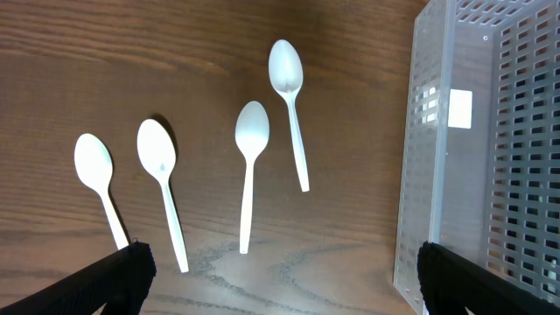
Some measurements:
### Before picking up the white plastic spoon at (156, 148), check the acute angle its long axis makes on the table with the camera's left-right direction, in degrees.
79

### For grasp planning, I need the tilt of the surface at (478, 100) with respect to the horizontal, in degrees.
1

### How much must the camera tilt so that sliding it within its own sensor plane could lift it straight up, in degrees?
86

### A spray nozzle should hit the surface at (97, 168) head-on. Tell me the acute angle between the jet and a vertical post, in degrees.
6

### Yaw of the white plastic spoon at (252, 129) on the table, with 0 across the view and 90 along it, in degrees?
90

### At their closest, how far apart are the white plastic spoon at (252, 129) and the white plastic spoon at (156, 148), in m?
0.058

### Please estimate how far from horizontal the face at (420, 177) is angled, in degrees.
83

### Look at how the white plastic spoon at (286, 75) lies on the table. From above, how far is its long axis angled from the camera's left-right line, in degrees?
82

